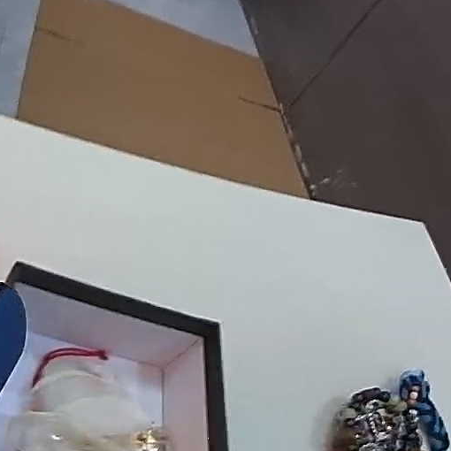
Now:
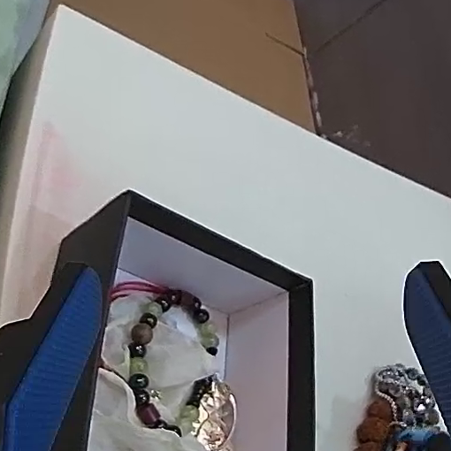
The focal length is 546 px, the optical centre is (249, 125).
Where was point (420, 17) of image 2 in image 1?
[382, 48]
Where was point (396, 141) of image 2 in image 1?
[382, 175]
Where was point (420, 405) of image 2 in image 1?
[387, 433]
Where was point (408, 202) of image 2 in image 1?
[365, 233]
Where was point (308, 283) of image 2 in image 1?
[215, 327]
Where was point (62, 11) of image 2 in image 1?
out of view
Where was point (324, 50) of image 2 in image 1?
[299, 101]
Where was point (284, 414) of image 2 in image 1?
out of view
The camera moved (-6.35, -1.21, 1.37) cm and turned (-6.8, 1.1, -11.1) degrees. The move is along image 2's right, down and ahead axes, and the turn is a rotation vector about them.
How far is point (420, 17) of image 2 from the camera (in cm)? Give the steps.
Match in image 1: (382, 48)
Lens distortion: too large to triangulate
Depth ~ 116.5 cm
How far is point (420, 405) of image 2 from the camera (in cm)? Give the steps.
Match in image 1: (387, 433)
Lens distortion: too large to triangulate
Depth ~ 30.5 cm
